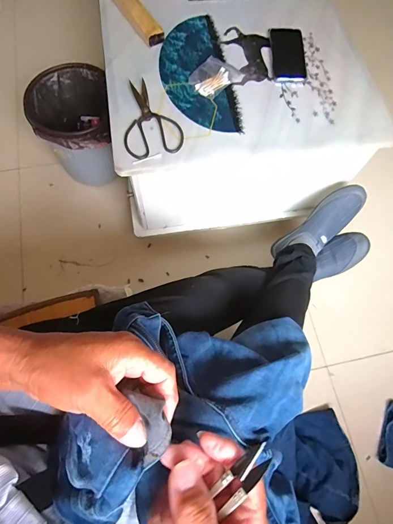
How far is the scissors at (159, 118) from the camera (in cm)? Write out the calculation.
Edge pixels: (143, 78), (143, 159)
True size across the view ~ 16.8 cm
Size in the image = 159 - 78 = 81 px
Focal length ~ 320 px
Distance from the camera = focal length * true size / size in the image = 320 * 16.8 / 81 = 66.4 cm
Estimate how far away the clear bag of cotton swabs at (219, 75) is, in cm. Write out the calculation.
Edge pixels: (198, 93), (230, 64)
True size across the view ~ 9.5 cm
Size in the image = sqrt((230 - 198)**2 + (93 - 64)**2) = 43 px
Distance from the camera = focal length * true size / size in the image = 320 * 9.5 / 43 = 70.7 cm
